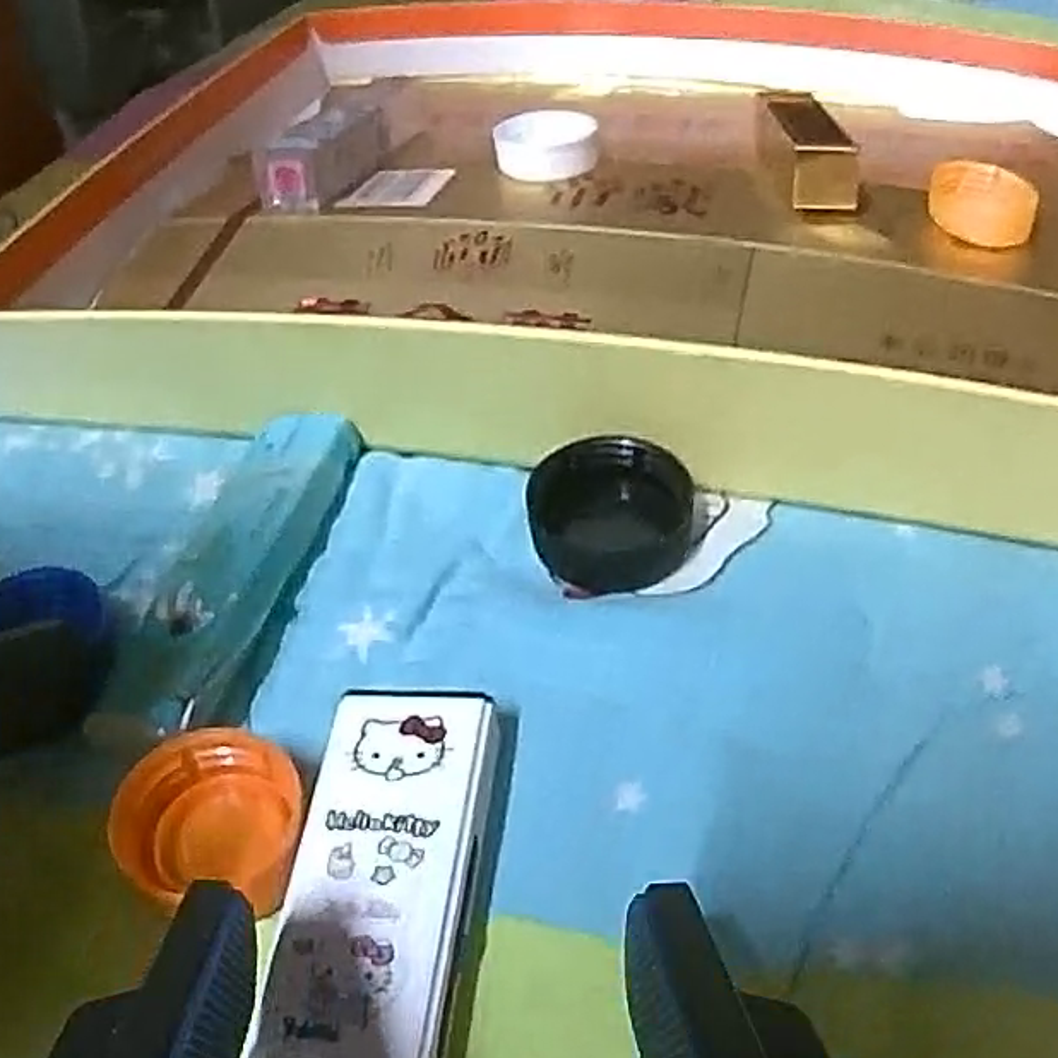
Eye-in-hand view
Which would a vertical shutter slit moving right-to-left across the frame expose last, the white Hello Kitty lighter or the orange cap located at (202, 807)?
the orange cap

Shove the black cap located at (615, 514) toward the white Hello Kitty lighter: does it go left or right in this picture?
left

